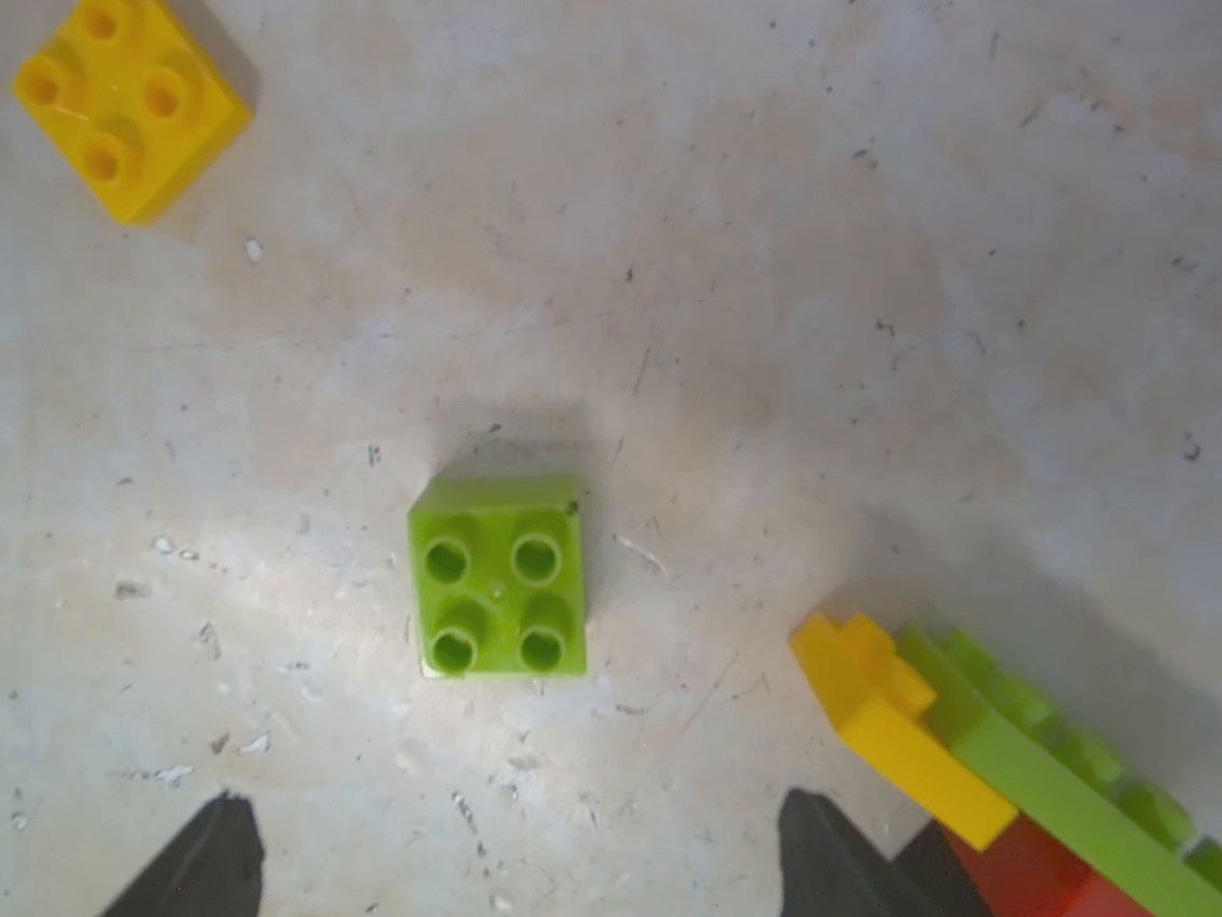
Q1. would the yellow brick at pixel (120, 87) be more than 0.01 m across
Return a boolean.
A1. true

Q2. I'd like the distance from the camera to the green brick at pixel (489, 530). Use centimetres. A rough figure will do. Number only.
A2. 14

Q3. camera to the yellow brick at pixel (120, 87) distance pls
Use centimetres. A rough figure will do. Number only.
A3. 14

